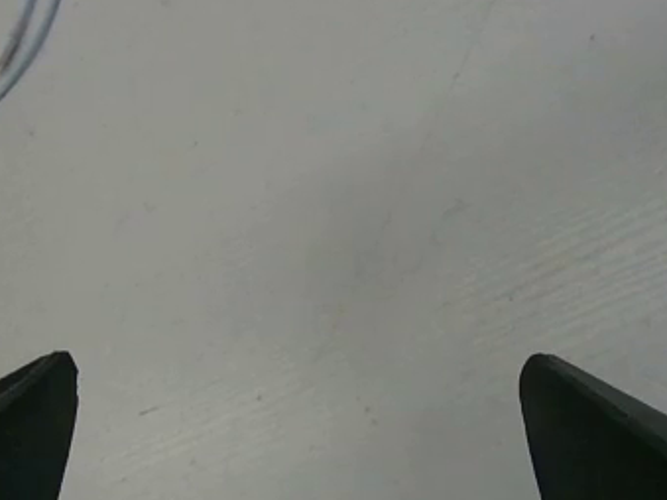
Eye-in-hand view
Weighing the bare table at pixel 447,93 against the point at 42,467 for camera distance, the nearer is the point at 42,467.
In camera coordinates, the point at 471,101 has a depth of 28.8 cm.
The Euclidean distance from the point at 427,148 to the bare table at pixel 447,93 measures 2.2 cm.
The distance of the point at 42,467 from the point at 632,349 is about 19.5 cm.
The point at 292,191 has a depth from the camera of 30.9 cm.
